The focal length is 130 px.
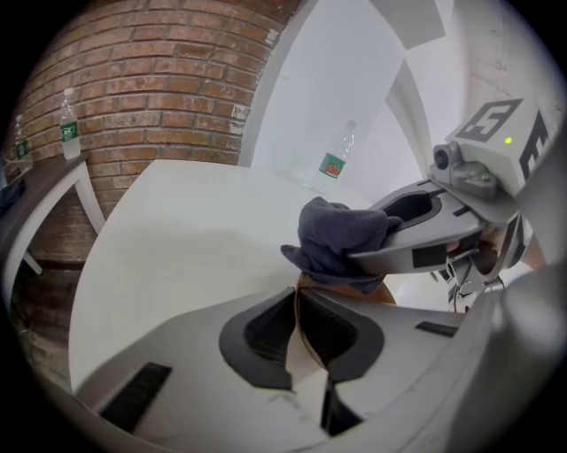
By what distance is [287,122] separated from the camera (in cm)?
31.2

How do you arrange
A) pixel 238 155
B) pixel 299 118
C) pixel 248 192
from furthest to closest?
pixel 238 155
pixel 299 118
pixel 248 192

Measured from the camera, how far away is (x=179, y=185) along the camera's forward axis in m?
0.19

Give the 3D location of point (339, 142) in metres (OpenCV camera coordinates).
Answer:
(0.134, -0.225, 0.321)

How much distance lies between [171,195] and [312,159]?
0.41 metres

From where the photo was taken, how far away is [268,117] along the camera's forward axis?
0.935ft

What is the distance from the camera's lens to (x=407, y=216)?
11.2cm

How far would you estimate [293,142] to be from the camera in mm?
359

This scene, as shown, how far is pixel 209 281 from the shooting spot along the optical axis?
11.6 centimetres

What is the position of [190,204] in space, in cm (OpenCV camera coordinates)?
(-15.3, -3.0, 17.5)

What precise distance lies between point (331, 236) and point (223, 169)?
317 mm

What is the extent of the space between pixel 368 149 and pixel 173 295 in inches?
44.33

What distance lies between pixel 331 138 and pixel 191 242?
48.4cm

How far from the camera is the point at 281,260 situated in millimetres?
173

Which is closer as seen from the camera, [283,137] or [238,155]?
[283,137]

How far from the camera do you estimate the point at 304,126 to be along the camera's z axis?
336 mm

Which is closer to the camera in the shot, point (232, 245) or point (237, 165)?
point (232, 245)
